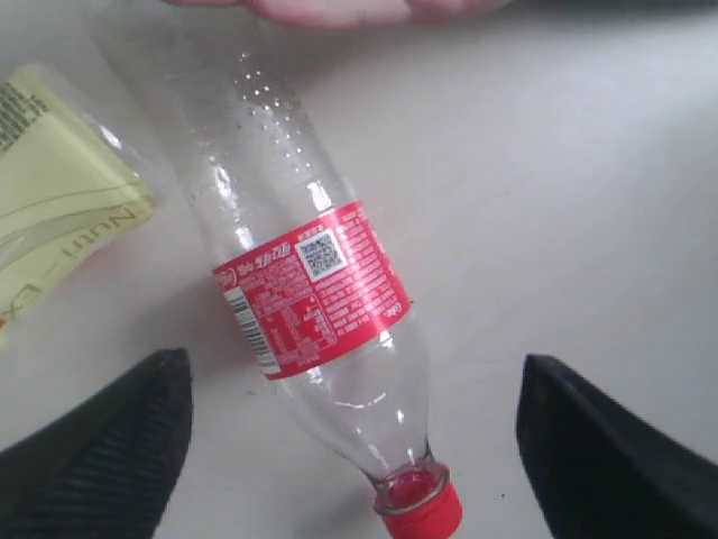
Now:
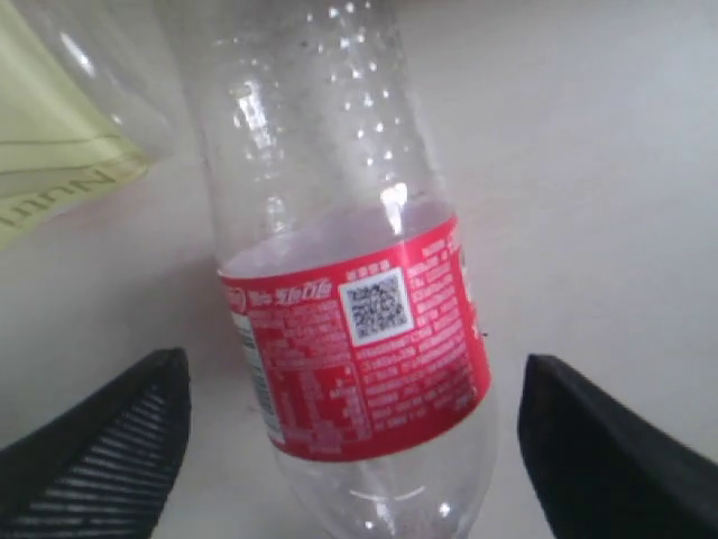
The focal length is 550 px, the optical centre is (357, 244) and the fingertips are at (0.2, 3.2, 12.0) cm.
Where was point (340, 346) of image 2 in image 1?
[303, 284]
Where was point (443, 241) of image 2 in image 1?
[355, 213]
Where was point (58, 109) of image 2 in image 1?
[102, 168]
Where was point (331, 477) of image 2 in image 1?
[318, 380]
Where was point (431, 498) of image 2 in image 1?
[391, 403]
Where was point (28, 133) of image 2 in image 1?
[82, 185]
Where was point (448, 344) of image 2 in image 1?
[373, 274]
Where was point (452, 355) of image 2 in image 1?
[378, 281]
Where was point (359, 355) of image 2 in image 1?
[317, 287]
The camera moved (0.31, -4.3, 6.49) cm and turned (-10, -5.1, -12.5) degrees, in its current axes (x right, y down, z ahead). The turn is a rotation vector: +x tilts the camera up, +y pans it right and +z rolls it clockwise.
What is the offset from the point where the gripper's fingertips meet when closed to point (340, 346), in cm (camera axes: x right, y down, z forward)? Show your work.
Match in image 1: (303, 284)
Lens distortion: small
With the camera's turn undone = (303, 284) rotated by (10, 5.1, 12.5) degrees = (355, 181)
Disparity in y = 181 − 346 = -165 px
Pixels from centre = 181 − 244 = -63 px
Depth = (focal length × move down − pixels from centre × move ahead) ÷ disparity = (550 × (-4.3) − (-63) × 6.49) ÷ (-165) = (-2365 − (-408.87)) ÷ (-165) = -1956.13 ÷ (-165) = 11.9 cm
Right of the camera = (x − centre x) × depth ÷ focal length = (340 − 357) × 11.9 ÷ 550 = -0.4 cm
Down from the camera = (y − centre y) × depth ÷ focal length = (346 − 244) × 11.9 ÷ 550 = 2.2 cm
Offset = (right, down, depth) − fingertips = (-0.4, 2.2, 11.9) − (0.2, 3.2, 12.0) = (-0.6, -1.0, -0.1) cm
Would closing now pinch that exact spot? maybe
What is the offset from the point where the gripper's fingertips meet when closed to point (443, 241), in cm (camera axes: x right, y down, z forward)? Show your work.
Match in image 1: (355, 213)
Lens distortion: small
With the camera's turn undone = (355, 213) rotated by (10, 5.1, 12.5) degrees = (422, 121)
Disparity in y = 121 − 241 = -120 px
Pixels from centre = 121 − 244 = -123 px
Depth = (focal length × move down − pixels from centre × move ahead) ÷ disparity = (550 × (-4.3) − (-123) × 6.49) ÷ (-120) = (-2365 − (-798.27)) ÷ (-120) = -1566.73 ÷ (-120) = 13.1 cm
Right of the camera = (x − centre x) × depth ÷ focal length = (443 − 357) × 13.1 ÷ 550 = 2.0 cm
Down from the camera = (y − centre y) × depth ÷ focal length = (241 − 244) × 13.1 ÷ 550 = -0.1 cm
Offset = (right, down, depth) − fingertips = (2.0, -0.1, 13.1) − (0.2, 3.2, 12.0) = (1.8, -3.3, 1.1) cm
Would closing now pinch that exact spot? no
